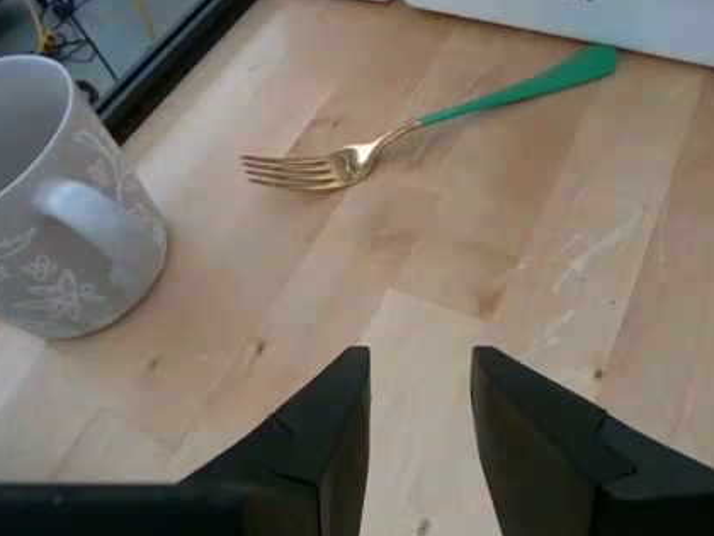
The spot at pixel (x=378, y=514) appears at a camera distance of 19.2 centimetres.
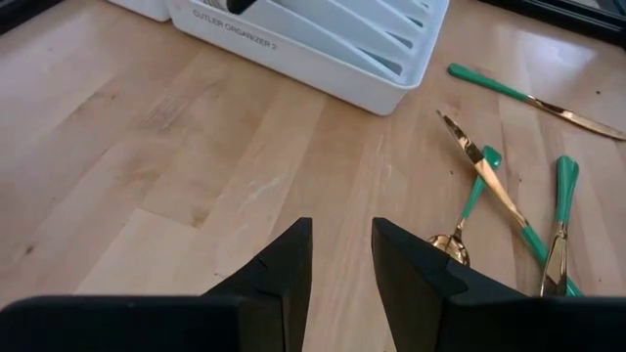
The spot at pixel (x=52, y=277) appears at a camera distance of 18.6 centimetres.
